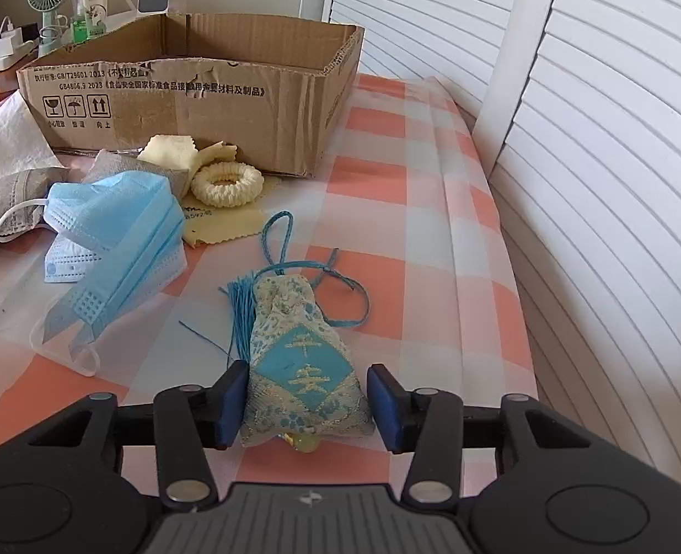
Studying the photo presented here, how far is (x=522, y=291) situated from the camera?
1.255 ft

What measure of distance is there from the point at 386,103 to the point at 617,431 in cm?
38.8

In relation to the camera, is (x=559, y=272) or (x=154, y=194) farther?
(x=559, y=272)

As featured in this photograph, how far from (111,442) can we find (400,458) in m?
0.11

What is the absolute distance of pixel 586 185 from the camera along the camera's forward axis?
11.40 inches

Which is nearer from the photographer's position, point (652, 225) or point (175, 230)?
point (175, 230)

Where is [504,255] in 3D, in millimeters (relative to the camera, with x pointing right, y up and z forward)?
(110, 14, 262)

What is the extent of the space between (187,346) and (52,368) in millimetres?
66

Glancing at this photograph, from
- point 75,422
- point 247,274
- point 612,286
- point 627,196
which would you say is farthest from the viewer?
point 612,286

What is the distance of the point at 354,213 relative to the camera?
259mm

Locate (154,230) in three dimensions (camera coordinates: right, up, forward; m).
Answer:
(-0.080, 0.020, 0.165)

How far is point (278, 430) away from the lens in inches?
4.93

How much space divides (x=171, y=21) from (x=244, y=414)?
0.48 meters

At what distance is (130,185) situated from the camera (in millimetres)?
174

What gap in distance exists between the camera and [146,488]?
4.81 inches

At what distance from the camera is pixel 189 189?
0.25 m

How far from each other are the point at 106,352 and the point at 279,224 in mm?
123

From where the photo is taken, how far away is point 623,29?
0.21 meters

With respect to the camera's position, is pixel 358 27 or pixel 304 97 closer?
pixel 304 97

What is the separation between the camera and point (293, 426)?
0.12 metres

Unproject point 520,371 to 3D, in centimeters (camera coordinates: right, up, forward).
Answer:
(9.3, -4.8, 19.3)

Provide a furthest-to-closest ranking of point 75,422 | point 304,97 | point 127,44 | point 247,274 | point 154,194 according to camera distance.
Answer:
point 127,44
point 304,97
point 247,274
point 154,194
point 75,422

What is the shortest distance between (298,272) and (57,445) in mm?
155
